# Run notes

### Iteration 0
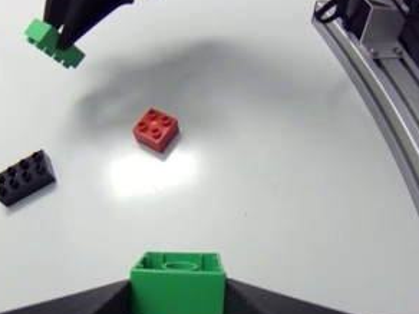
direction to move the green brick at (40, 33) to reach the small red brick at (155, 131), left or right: right
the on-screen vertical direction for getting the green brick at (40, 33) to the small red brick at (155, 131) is down

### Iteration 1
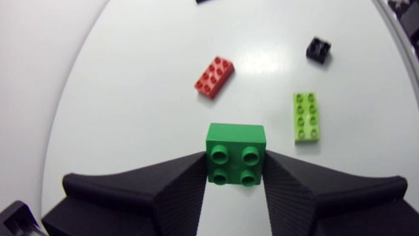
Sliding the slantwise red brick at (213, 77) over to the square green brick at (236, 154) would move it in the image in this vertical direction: down.
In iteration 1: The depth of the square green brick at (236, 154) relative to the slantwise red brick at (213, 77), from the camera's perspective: closer.
